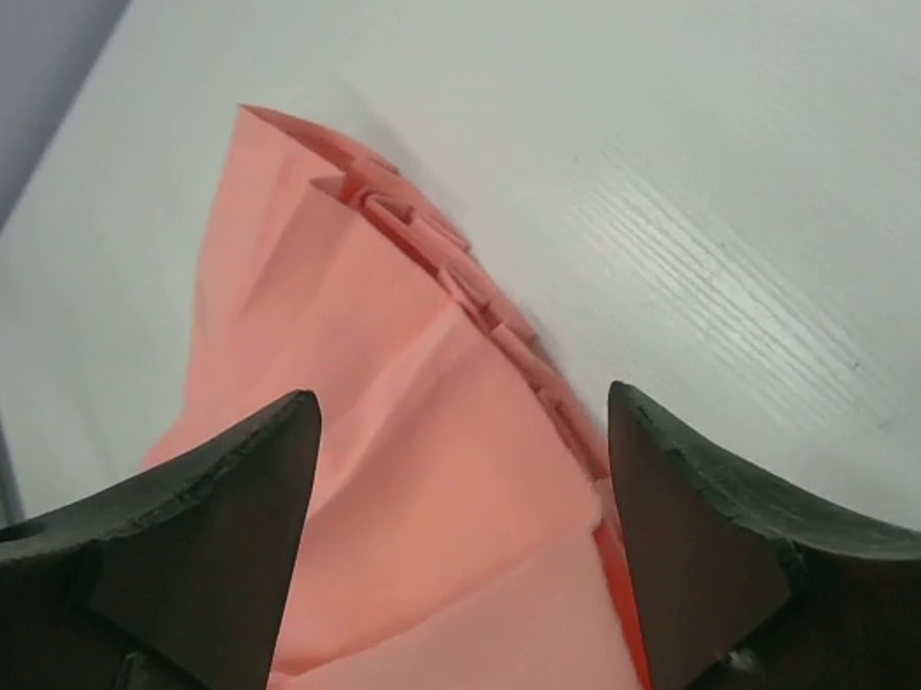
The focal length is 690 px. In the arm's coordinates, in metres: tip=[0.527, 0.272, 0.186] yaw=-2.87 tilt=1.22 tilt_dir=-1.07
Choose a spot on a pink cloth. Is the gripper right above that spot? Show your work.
Pink cloth: pixel (453, 598)
Spot straight below the gripper: (681, 452)
Gap right in the image ≈ -0.104 m
Gap up in the image ≈ -0.059 m
Image right, in the arm's axes = (cos(yaw), sin(yaw)) = (cos(-2.87), sin(-2.87)) = (-0.963, -0.268)
Image up, in the arm's axes = (-sin(yaw), cos(yaw)) = (0.268, -0.963)
Move = gap right × image right + gap up × image up = -0.104 × (-0.963, -0.268) + (-0.059) × (0.268, -0.963) = (0.084, 0.085) m
New position = tip + move = (0.527, 0.272) + (0.084, 0.085) = (0.611, 0.357) m
Length of the move = √(0.084² + 0.085²) = 0.120 m
Lined up (within 0.02 m)? 0.120 ≥ 0.02, so no
